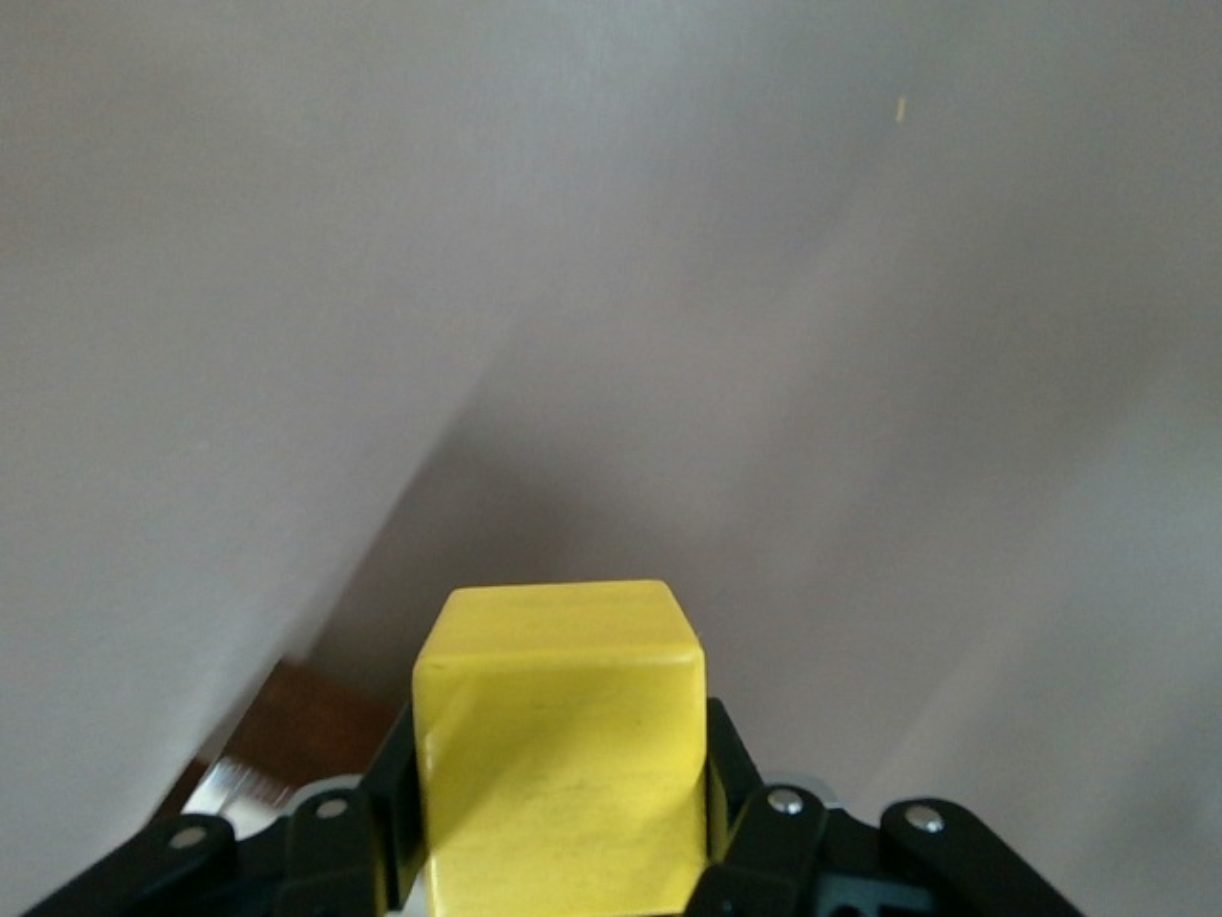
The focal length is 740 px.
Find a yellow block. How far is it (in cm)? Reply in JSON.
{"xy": [558, 696], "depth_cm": 12.1}
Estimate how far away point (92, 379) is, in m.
0.362
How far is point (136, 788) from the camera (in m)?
0.413
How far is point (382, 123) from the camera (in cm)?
35.5
